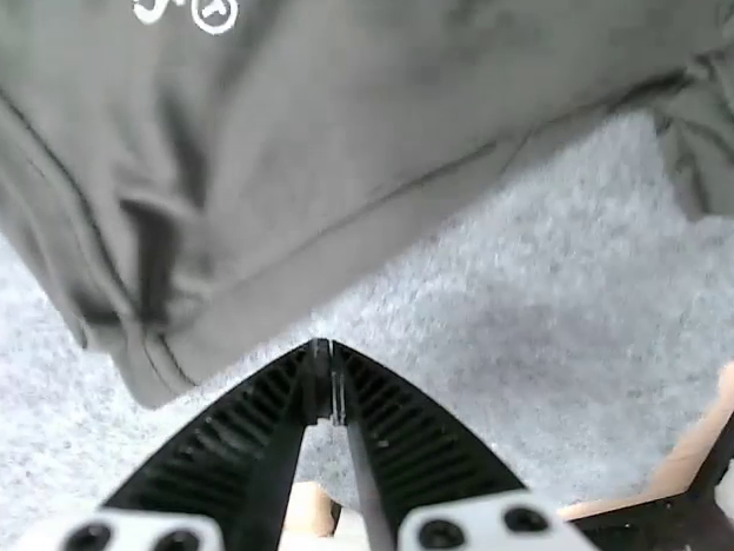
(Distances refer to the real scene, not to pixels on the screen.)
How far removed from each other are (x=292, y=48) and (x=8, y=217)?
4.44 inches

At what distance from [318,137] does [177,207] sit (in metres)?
0.054

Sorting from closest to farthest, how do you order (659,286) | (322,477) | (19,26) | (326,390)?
(326,390) < (19,26) < (659,286) < (322,477)

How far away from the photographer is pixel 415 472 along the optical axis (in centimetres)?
8.8

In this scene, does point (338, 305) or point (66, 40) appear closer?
point (66, 40)

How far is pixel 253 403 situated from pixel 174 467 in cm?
2.3

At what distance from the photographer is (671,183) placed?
181 mm

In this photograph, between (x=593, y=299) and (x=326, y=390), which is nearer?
(x=326, y=390)

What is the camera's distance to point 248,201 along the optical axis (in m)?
0.179

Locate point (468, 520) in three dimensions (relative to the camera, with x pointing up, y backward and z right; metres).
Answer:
(-0.033, -0.074, 0.014)

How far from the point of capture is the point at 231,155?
173 millimetres

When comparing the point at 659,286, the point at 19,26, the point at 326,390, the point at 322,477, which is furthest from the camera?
the point at 322,477

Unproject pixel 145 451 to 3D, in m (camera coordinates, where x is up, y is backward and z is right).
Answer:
(-0.073, -0.221, -0.092)

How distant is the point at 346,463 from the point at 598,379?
106 millimetres

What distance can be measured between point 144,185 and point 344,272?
0.074m

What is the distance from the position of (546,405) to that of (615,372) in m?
0.029

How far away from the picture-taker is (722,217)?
0.186 metres

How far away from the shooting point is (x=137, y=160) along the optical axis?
0.566 ft

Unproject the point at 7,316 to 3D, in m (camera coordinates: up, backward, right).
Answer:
(-0.015, -0.195, -0.133)

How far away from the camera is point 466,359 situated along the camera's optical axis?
207mm

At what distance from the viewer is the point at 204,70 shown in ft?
0.531

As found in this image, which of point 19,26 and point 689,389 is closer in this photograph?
point 19,26

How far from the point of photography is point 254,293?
194 millimetres
